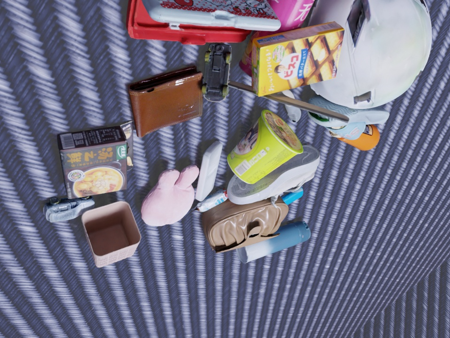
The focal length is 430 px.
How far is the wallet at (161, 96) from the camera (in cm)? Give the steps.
Opposite edges: (131, 110), (201, 86)
Actual span parallel to the image plane ≈ 12.2 cm
Span in pixels = √((201 - 131)² + (110 - 86)²) = 74 px
Distance from the camera = focal length · actual span / span in pixels = 430 · 12.2 / 74 = 70.9 cm
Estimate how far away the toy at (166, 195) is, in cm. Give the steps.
Opposite edges: (193, 165), (152, 226)
Actual span parallel to the image plane ≈ 14.7 cm
Span in pixels = √((193 - 152)² + (226 - 165)²) = 73 px
Distance from the camera = focal length · actual span / span in pixels = 430 · 14.7 / 73 = 86.6 cm
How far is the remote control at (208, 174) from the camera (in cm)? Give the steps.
Opposite edges: (215, 140), (201, 201)
Actual span parallel to the image plane ≈ 12.6 cm
Span in pixels = √((215 - 201)² + (201 - 140)²) = 63 px
Distance from the camera = focal length · actual span / span in pixels = 430 · 12.6 / 63 = 86.0 cm
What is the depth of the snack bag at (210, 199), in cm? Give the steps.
Opposite edges: (194, 209), (226, 191)
Actual span parallel to the image plane ≈ 8.2 cm
Span in pixels = √((226 - 194)² + (209 - 191)²) = 37 px
Distance from the camera = focal length · actual span / span in pixels = 430 · 8.2 / 37 = 95.3 cm
